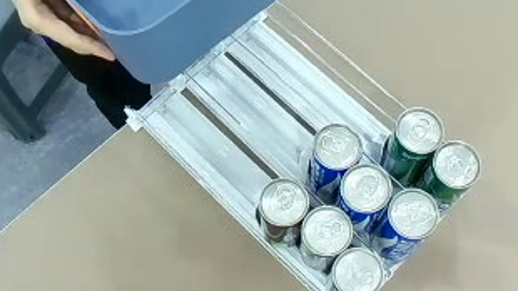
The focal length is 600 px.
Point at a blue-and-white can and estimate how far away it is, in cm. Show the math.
Location: (411, 218)
Edges: (387, 208), (421, 241)
Span in pixels = sqrt((421 - 387)^2 + (241 - 208)^2) = 47 px
Real span: about 4.7 cm
Depth = focal length * real span / span in pixels = 600 * 4.7 / 47 = 60.0 cm
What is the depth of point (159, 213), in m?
0.741
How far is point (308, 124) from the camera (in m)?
0.769
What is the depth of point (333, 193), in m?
0.662
